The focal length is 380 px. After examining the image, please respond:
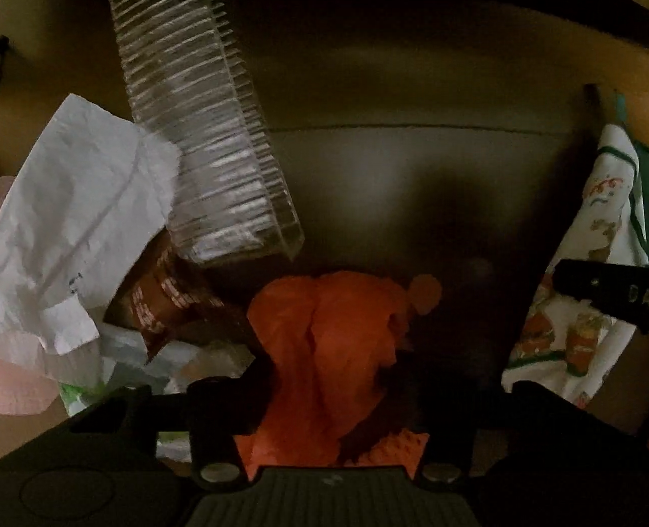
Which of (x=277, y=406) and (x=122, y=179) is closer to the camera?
(x=277, y=406)

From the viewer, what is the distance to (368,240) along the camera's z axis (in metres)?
0.19

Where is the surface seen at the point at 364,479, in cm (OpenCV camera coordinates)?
(0.7, 3.8, 5.8)

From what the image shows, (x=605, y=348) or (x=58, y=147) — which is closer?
(x=58, y=147)

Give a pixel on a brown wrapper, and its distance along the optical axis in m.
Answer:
(159, 299), 0.160 m

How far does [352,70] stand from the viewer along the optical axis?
0.561 ft

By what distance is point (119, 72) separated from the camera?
159 millimetres

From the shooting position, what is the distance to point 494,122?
182 mm

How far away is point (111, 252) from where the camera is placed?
0.549ft

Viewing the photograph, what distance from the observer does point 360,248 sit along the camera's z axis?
7.53 inches

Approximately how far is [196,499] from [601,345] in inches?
9.79

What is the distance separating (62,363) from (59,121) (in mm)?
120

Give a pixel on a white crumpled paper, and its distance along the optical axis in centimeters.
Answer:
(69,227), 15.0 centimeters

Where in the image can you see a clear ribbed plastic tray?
(204, 146)

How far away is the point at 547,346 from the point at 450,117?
13.4 centimetres

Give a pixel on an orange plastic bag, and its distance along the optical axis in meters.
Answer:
[330, 334], 0.146 meters

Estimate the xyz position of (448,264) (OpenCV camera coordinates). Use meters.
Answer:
(0.068, 0.001, 0.198)

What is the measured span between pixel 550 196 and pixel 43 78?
30.6cm

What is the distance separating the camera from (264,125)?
176 millimetres

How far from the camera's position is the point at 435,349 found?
8.12 inches

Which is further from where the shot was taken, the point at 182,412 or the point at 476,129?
the point at 476,129
